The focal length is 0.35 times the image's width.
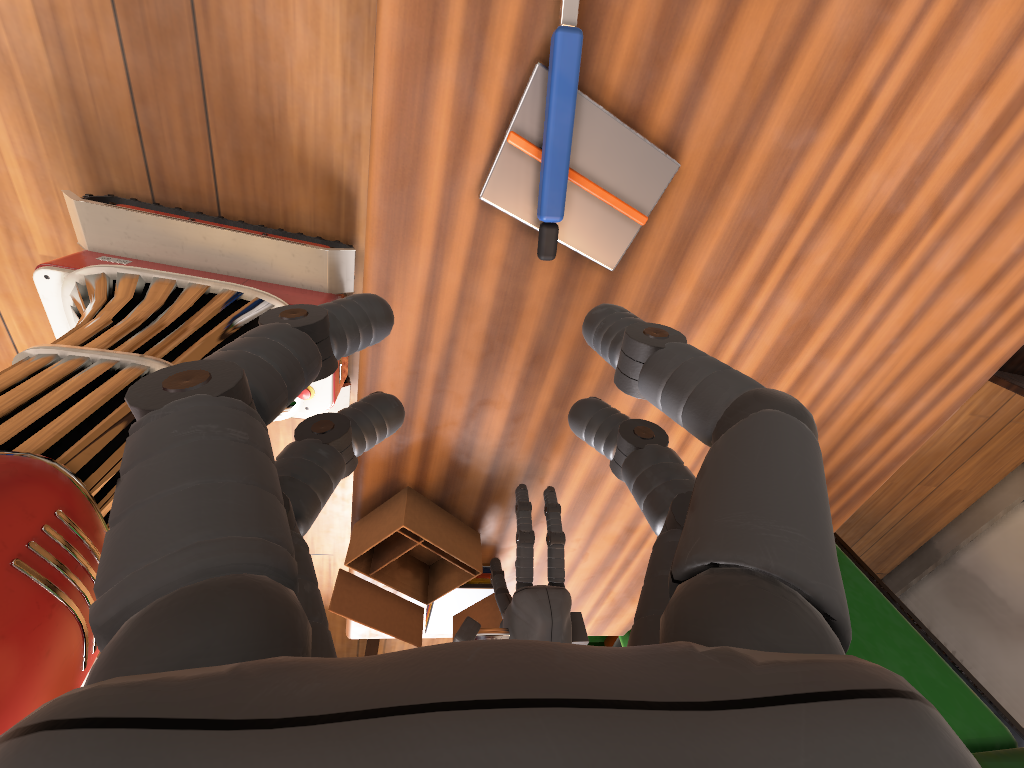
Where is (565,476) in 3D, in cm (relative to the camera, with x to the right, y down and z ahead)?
(7.1, 12.3, 51.7)

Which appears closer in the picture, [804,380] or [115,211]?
[804,380]

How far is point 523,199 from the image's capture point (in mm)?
320

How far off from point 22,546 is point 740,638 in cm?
59.0

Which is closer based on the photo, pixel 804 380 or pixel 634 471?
pixel 634 471

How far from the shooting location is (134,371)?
0.566 m

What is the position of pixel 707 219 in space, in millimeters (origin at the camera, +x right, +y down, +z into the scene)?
(179, -151, 358)

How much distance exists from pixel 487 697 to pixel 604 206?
35.8 cm

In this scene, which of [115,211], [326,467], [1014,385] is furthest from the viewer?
[1014,385]

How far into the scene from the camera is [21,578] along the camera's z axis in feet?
1.174

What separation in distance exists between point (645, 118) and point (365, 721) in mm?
384

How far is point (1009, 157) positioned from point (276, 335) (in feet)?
2.022

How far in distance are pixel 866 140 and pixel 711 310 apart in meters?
0.181

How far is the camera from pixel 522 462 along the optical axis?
49.3cm

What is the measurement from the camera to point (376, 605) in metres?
0.475

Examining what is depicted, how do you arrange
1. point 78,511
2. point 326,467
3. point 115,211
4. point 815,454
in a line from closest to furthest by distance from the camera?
point 815,454 → point 326,467 → point 78,511 → point 115,211

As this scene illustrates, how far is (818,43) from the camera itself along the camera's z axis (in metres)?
0.297

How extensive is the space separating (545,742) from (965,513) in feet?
10.387

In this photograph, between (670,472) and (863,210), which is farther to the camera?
(863,210)

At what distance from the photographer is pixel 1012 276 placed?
434mm

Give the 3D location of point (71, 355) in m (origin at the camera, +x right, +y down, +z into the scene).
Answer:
(-0.631, -0.041, 0.559)

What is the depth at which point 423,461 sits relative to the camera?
0.472 meters

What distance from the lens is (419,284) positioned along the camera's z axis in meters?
0.357
